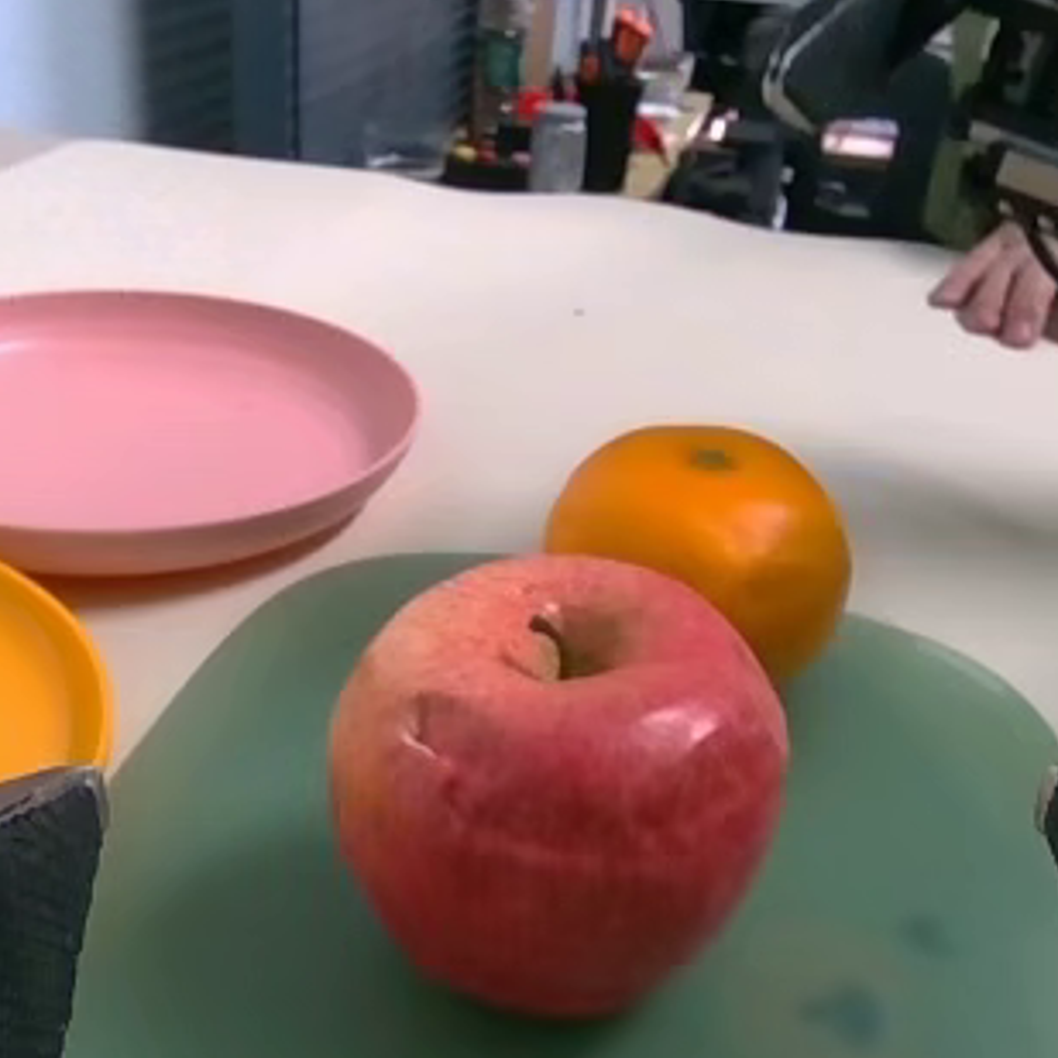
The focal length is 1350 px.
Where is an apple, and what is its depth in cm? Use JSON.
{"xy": [561, 733], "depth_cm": 20.4}
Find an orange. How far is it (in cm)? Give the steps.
Location: (699, 503)
Edges: (591, 456), (844, 601)
Size in the image = sqrt((844 - 591)^2 + (601 - 456)^2) = 292 px
Actual size: about 6.9 cm
Distance = focal length * actual size / size in the image = 1350 * 6.9 / 292 = 31.9 cm
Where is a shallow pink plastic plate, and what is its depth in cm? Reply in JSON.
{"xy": [94, 431], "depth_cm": 43.7}
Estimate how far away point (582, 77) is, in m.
1.33
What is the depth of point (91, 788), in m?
0.10
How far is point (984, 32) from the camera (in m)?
0.30
